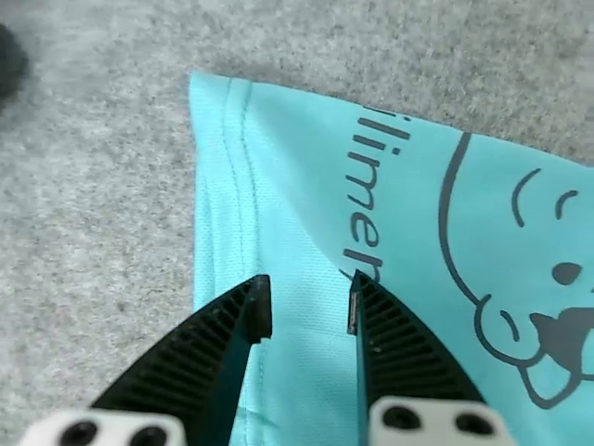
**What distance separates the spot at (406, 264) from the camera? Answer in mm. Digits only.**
147

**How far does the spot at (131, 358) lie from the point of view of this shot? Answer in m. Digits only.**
0.172

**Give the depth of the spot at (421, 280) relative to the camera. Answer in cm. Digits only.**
14.8

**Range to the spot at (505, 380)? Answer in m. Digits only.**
0.144

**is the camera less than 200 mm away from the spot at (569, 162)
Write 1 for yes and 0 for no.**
1

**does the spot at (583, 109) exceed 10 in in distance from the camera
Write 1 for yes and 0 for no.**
0

